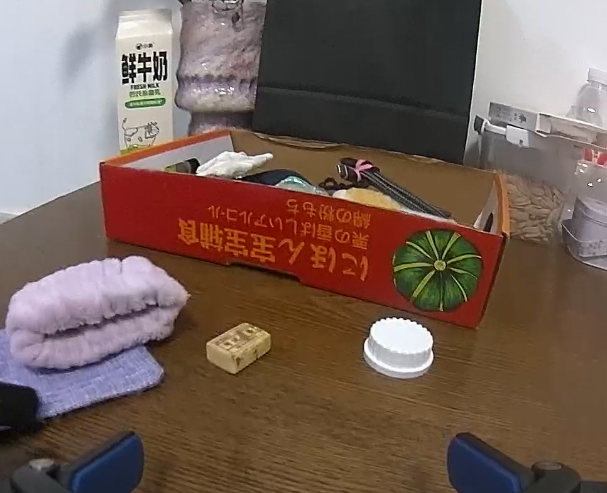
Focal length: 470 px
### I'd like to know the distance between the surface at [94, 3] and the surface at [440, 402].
32.4 inches

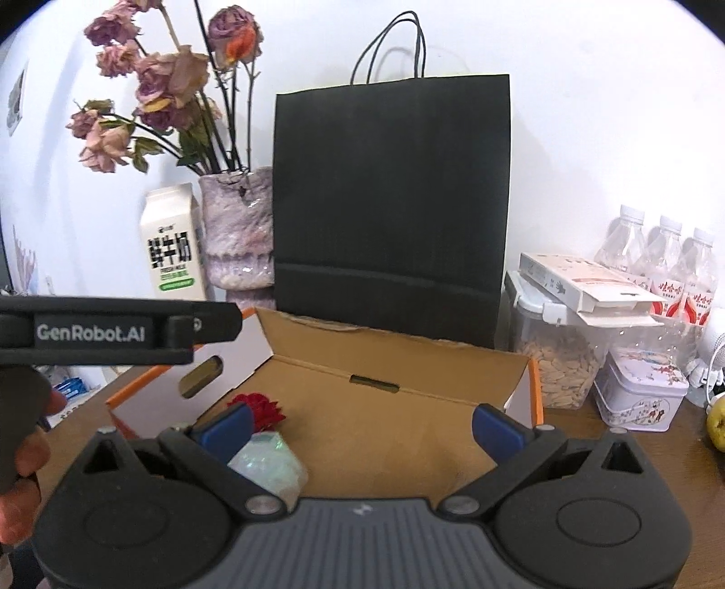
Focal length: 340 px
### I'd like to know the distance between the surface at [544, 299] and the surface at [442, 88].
8.4 inches

